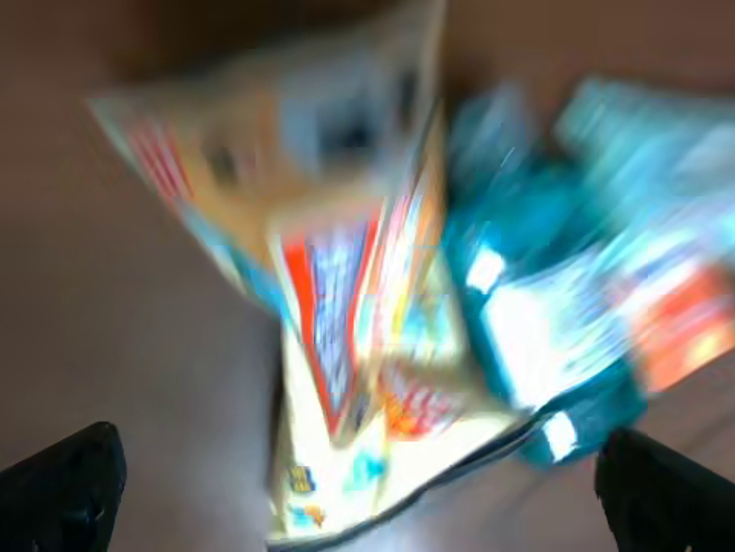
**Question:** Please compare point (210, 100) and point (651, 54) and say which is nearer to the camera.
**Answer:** The nearer one is point (210, 100).

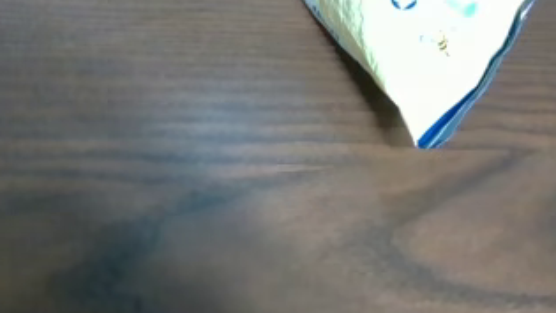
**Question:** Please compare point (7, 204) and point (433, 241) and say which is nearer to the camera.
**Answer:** The nearer one is point (7, 204).

